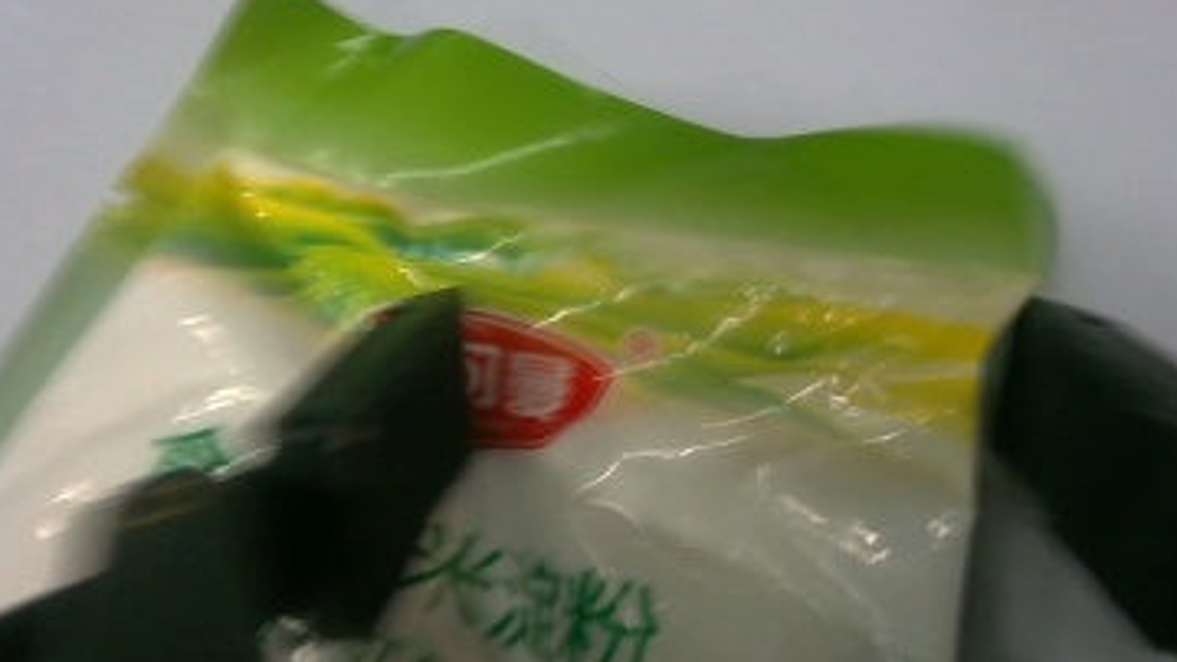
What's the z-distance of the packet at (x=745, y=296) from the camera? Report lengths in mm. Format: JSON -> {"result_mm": 85}
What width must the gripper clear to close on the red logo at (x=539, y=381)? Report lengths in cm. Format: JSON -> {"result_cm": 1.7}
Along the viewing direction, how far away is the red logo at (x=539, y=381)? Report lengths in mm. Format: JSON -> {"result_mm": 84}
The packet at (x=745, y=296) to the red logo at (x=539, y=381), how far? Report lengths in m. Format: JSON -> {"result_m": 0.026}
